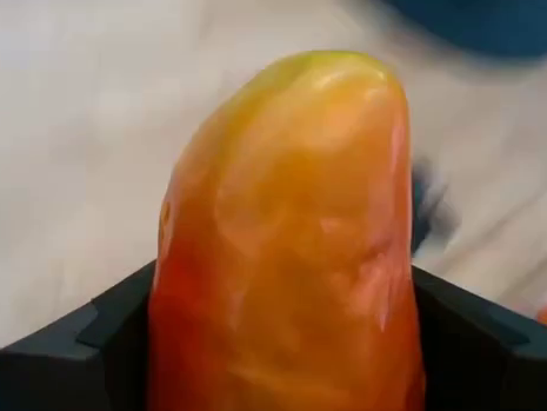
Input: What's the extra depth of point x=201, y=108 beyond point x=277, y=280? Measure in millimeters. Answer in a sentence.
Output: It's 196 mm deeper.
Input: Tell me how far into the scene the red-orange pepper at x=289, y=240 sits, measured from the camera. Measure in millimeters. Tell me briefly.
Output: Roughly 66 mm from the viewpoint.
Input: Which is closer to the camera if you compare point x=365, y=167 and point x=44, y=174? Answer in a sentence.
Output: Point x=365, y=167 is nearer the lens.
Input: Is point x=326, y=325 less than 100 mm away from where the picture was taken?
Output: Yes
